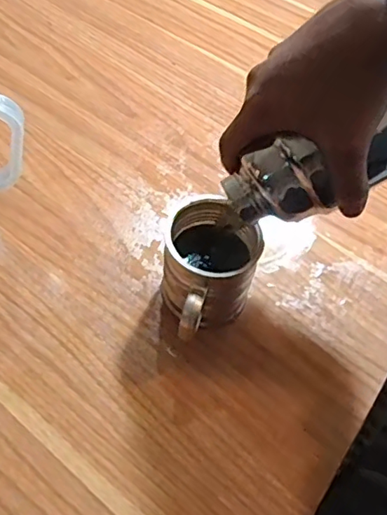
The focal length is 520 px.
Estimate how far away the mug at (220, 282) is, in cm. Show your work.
Edge pixels: (212, 195), (212, 327)
Actual span ≈ 10.6 cm
Apparent span = 327 - 195 = 132 px
Depth = focal length · actual span / apparent span = 520 · 10.6 / 132 = 41.8 cm
